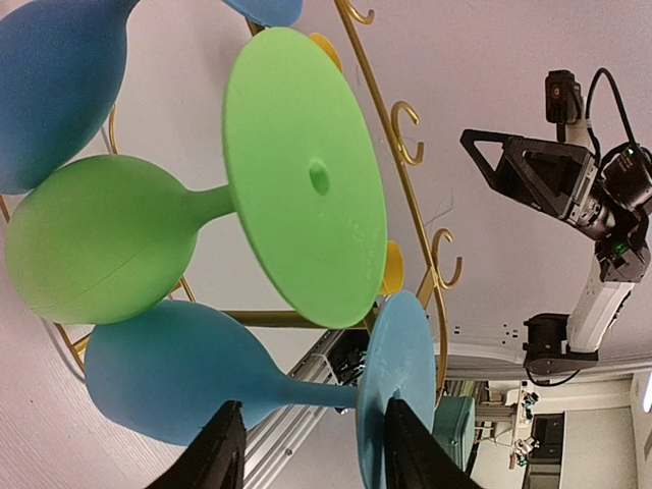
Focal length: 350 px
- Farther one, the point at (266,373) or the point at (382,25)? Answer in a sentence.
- The farther one is the point at (382,25).
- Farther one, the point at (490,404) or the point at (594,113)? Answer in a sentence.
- The farther one is the point at (490,404).
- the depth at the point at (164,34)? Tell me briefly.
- 419 mm.
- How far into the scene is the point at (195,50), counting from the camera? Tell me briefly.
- Maybe 466 mm.
